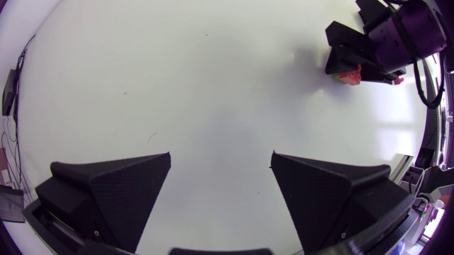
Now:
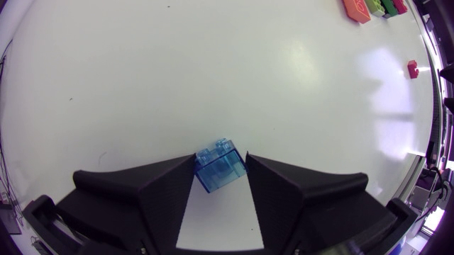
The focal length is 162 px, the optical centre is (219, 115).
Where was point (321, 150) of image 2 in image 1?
[307, 136]
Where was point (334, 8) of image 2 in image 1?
[322, 35]
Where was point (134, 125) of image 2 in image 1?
[183, 113]
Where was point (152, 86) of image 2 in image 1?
[198, 89]
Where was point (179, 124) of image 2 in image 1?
[215, 113]
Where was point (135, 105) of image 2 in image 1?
[185, 100]
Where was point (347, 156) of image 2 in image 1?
[328, 142]
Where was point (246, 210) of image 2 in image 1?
[255, 175]
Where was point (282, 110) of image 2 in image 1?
[279, 107]
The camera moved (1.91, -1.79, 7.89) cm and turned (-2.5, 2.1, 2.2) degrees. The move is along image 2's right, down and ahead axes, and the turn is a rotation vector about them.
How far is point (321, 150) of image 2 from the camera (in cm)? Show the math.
Match in image 1: (307, 136)
Lens distortion: too large to triangulate
Depth by eye: about 13.0 cm
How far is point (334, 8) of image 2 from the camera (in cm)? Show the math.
Match in image 1: (322, 35)
Lens distortion: too large to triangulate
Depth by eye: about 12.7 cm
